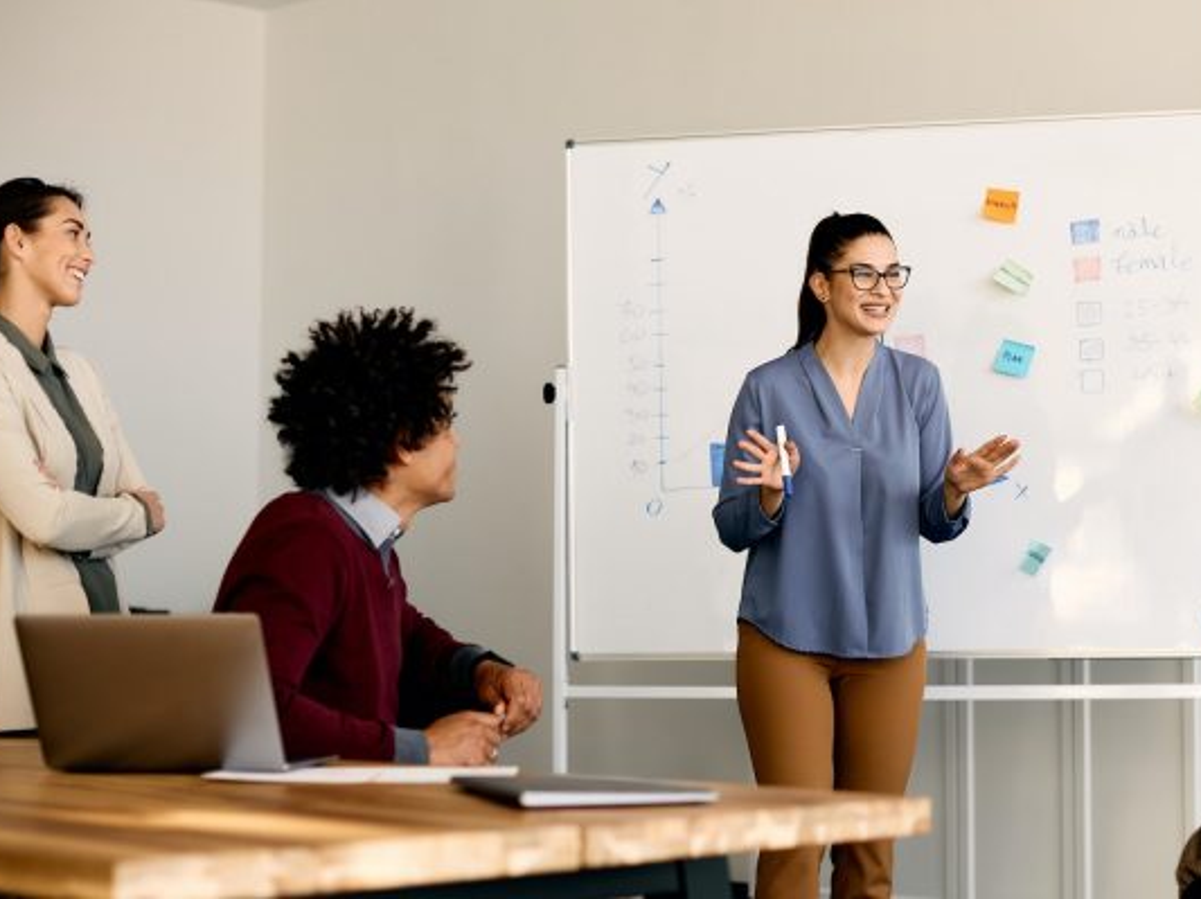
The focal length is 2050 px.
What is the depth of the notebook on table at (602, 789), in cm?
171.8
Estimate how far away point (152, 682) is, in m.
2.033
